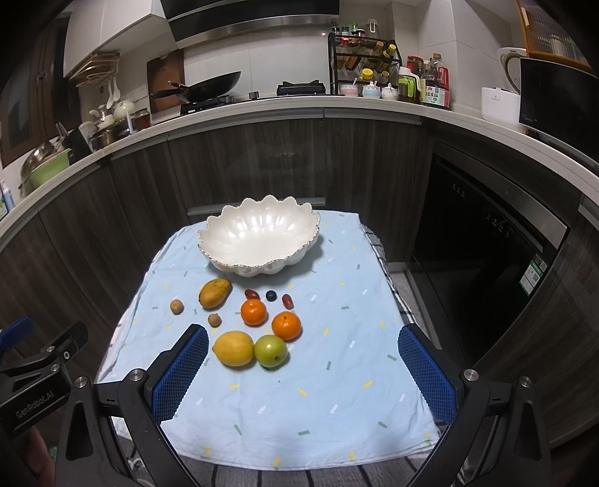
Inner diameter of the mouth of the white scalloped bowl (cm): 27.0 cm
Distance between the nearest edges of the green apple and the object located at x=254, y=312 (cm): 5.3 cm
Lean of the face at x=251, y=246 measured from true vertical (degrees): 87 deg
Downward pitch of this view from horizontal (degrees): 36 deg
